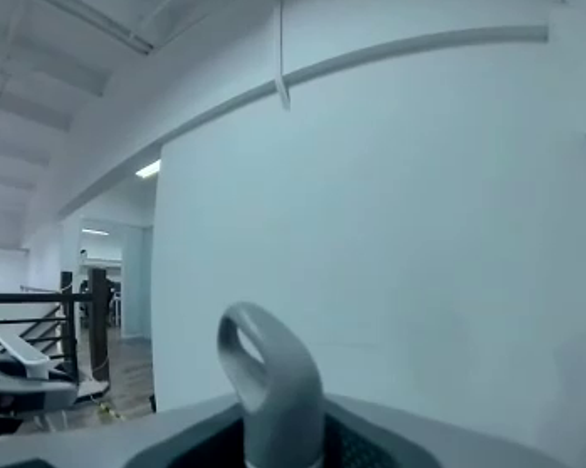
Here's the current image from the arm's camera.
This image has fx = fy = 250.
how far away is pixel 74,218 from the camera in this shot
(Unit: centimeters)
345.8

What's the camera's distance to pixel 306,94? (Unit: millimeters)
1145

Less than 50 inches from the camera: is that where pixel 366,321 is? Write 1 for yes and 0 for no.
1

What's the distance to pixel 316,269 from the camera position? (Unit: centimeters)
97.0

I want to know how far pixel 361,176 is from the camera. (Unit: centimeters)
95.1

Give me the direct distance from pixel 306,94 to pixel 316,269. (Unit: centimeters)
82.2

